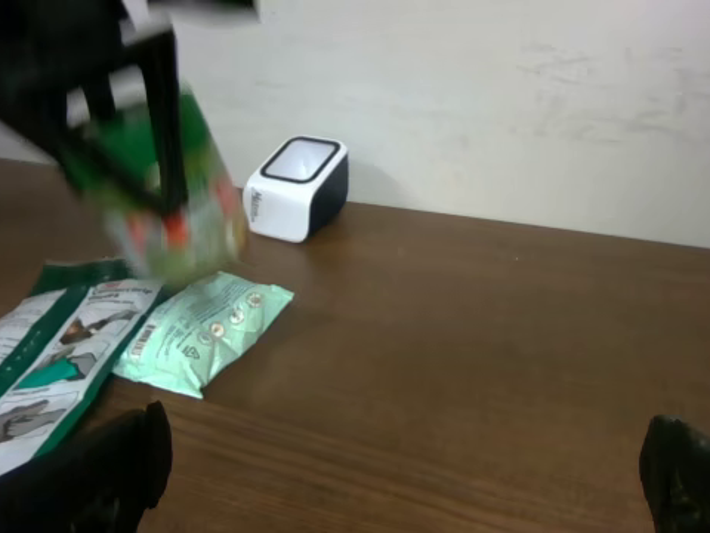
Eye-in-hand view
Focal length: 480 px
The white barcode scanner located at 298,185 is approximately 14 centimeters in width.
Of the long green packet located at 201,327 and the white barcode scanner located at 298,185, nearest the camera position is the long green packet.
